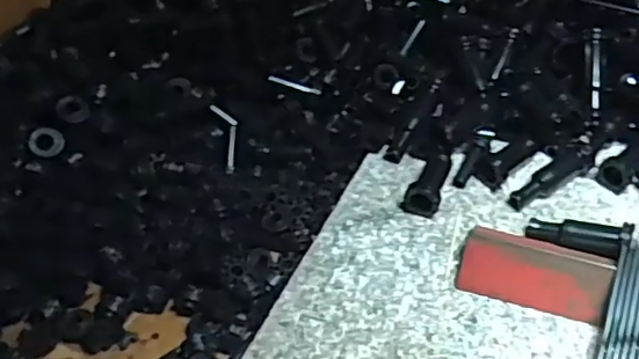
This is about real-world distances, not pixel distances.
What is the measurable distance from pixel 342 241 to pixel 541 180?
5.39 inches

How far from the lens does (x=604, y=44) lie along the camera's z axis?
476mm

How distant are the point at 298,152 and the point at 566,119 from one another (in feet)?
0.630

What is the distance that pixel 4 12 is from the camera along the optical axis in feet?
1.749

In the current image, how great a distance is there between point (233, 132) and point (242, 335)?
168 mm

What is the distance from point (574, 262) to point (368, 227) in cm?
13.6

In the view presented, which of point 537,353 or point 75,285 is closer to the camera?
point 537,353

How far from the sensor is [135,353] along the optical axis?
1.462 ft

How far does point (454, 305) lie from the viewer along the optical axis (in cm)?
40.8

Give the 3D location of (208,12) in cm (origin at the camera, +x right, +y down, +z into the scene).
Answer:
(-7.7, -12.4, 54.6)

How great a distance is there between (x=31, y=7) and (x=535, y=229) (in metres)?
0.387

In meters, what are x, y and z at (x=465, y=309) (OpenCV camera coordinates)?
(0.087, 0.078, 0.404)

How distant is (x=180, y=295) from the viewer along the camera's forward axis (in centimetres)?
45.3

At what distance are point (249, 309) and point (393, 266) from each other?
0.091m

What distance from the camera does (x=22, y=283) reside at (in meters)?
0.466

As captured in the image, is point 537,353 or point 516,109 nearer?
point 537,353

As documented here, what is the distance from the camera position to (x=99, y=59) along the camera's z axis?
51.1cm

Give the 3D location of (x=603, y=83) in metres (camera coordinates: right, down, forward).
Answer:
(0.207, -0.070, 0.477)

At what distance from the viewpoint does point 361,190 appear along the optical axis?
0.478 meters

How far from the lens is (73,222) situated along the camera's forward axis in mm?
472
